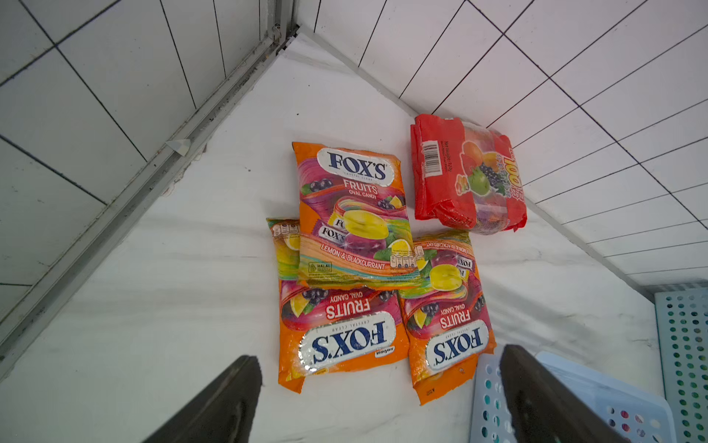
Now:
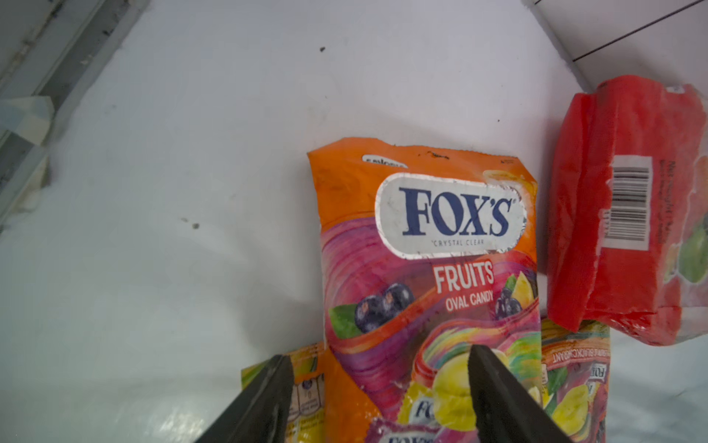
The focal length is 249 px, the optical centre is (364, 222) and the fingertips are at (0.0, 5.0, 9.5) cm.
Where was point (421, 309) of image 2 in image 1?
[337, 189]
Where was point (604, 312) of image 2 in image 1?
[432, 205]
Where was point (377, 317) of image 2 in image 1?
[318, 187]
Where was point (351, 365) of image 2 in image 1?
[308, 202]
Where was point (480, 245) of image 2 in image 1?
[370, 180]
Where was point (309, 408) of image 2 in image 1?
[293, 232]
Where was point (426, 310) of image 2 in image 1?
[339, 190]
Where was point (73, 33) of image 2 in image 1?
[200, 120]
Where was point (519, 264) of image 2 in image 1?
[393, 192]
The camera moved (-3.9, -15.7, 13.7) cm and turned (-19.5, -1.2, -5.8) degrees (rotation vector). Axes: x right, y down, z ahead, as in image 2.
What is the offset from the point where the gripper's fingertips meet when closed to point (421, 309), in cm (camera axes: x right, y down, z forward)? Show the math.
Match in image 1: (337, 189)
Lens distortion: small
Without the rotation = (337, 189) rotated by (19.5, 1.2, 5.8) degrees = (348, 92)
Shift in y = 92 - 309 = -217 px
Pixels from centre = 92 - 222 = -130 px
Depth = (focal length · move down - pixels from centre · move ahead) / shift = (249 · (-15.7) - (-130) · 13.7) / (-217) = (-3909.3 - (-1781)) / (-217) = -2128.3 / (-217) = 9.8 cm
Right of the camera ≈ 2.3 cm
Down from the camera ≈ 3.2 cm
From the fingertips = (right, down, depth) - fingertips = (2.3, 3.2, 9.8) - (0.0, 5.0, 9.5) = (2.3, -1.8, 0.3) cm
Is that point where the fingertips would close? maybe
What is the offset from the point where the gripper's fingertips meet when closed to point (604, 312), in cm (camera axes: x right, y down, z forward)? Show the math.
Match in image 1: (432, 205)
Lens distortion: small
Without the rotation = (432, 205) rotated by (19.5, 1.2, 5.8) degrees = (450, 122)
Shift in y = 122 - 312 = -190 px
Pixels from centre = 122 - 222 = -100 px
Depth = (focal length · move down - pixels from centre · move ahead) / shift = (249 · (-15.7) - (-100) · 13.7) / (-190) = (-3909.3 - (-1370)) / (-190) = -2539.3 / (-190) = 13.4 cm
Right of the camera ≈ 12.9 cm
Down from the camera ≈ 4.5 cm
From the fingertips = (right, down, depth) - fingertips = (12.9, 4.5, 13.4) - (0.0, 5.0, 9.5) = (12.9, -0.5, 3.9) cm
Is that point where the fingertips would close? no
